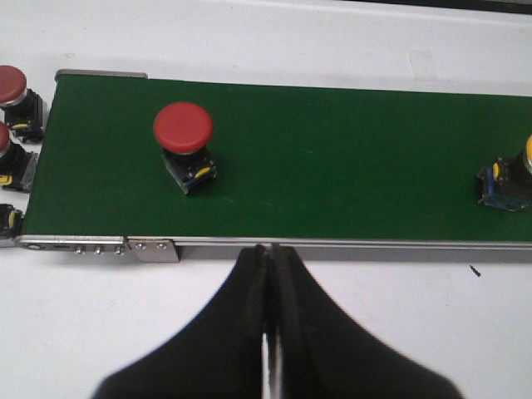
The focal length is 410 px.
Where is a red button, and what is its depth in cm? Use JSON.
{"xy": [184, 124], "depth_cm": 27.4}
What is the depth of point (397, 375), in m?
0.060
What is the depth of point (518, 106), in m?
0.392
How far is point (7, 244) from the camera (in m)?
0.353
